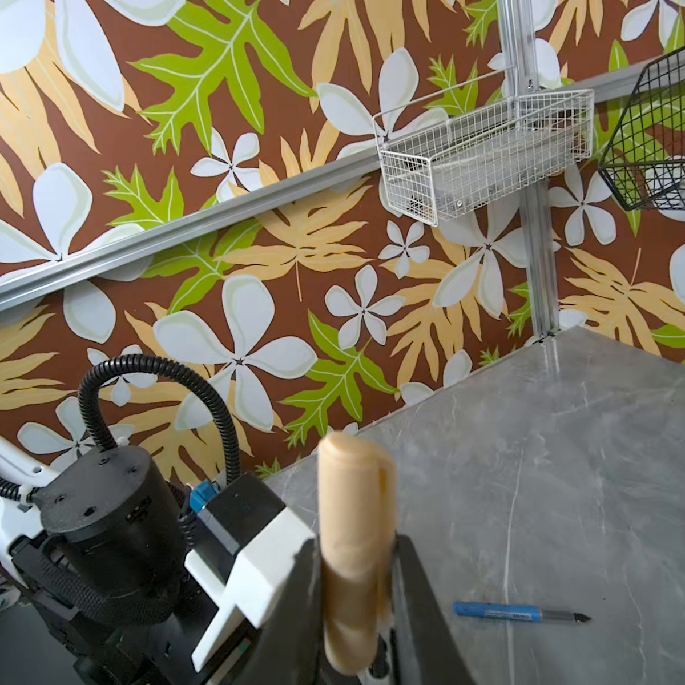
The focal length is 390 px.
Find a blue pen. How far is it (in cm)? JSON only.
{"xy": [513, 612], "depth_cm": 37.1}
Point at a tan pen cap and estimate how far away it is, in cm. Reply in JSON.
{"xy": [351, 509], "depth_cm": 7.8}
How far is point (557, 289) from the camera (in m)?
0.78
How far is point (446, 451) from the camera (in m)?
0.59
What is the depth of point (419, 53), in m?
0.59
